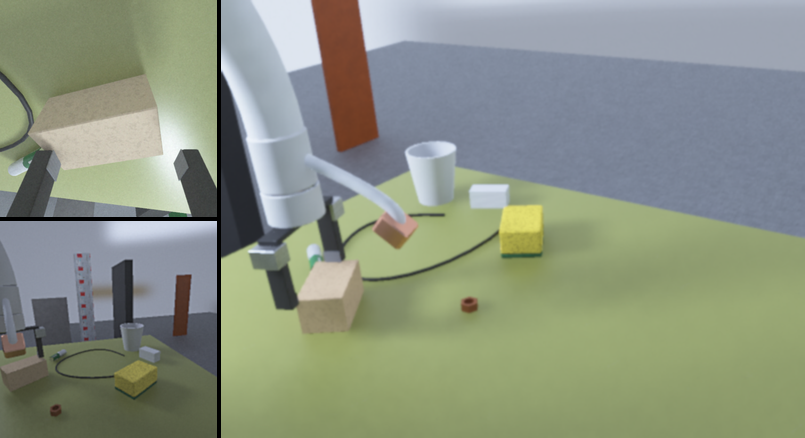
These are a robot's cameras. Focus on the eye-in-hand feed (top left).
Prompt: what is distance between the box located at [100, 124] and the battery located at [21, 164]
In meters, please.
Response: 0.153

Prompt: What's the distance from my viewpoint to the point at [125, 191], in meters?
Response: 0.280

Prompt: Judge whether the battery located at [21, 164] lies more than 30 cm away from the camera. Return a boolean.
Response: false

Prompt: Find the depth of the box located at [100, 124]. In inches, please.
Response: 3.9

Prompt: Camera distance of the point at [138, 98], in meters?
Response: 0.100

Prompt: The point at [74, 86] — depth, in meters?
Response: 0.133

